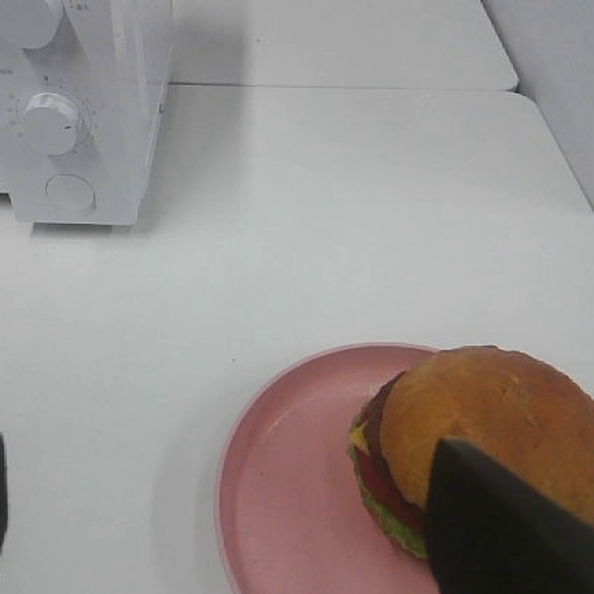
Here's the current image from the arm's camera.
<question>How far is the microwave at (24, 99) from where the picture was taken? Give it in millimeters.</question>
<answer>443</answer>
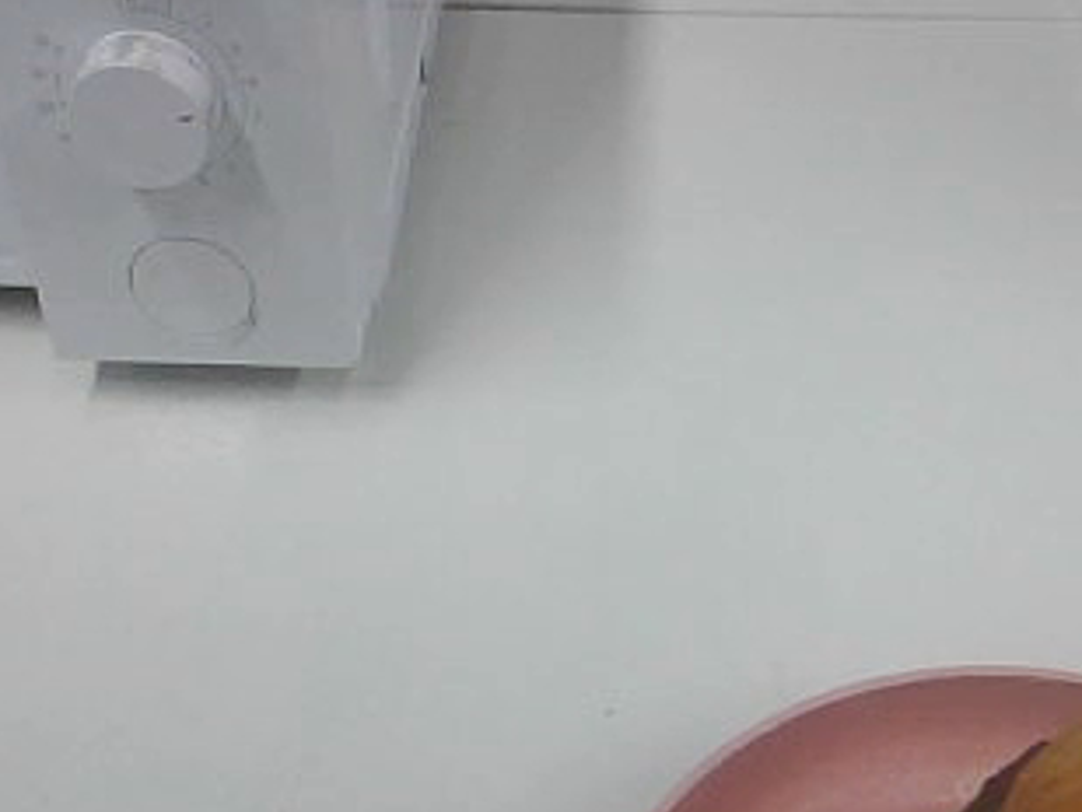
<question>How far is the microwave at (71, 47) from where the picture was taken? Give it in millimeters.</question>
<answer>443</answer>
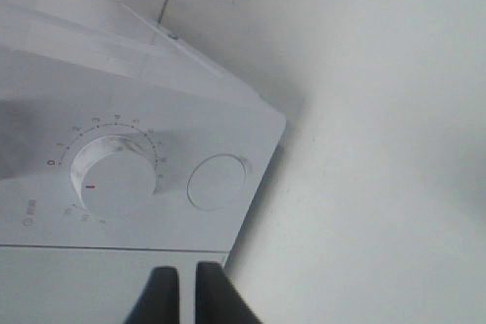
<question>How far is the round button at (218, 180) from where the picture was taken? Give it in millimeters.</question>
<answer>260</answer>
